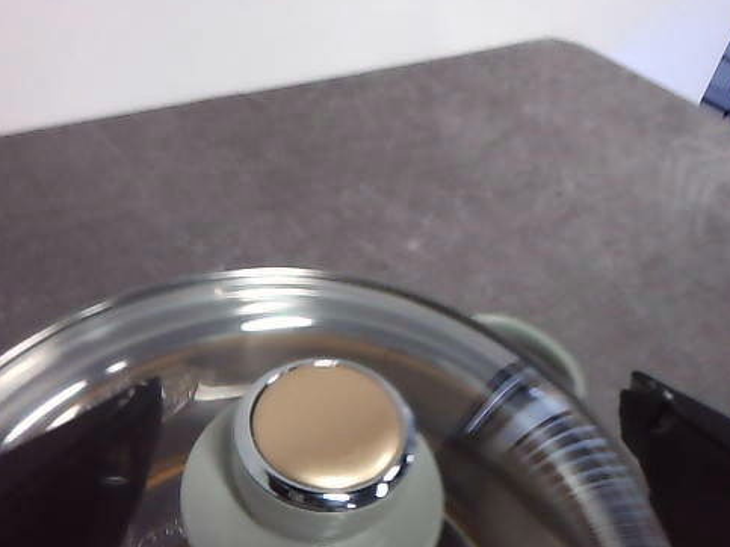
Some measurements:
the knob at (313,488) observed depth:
16.8 cm.
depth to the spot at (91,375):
26.3 cm.
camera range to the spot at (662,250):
60.6 cm.
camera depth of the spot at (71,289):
46.0 cm.
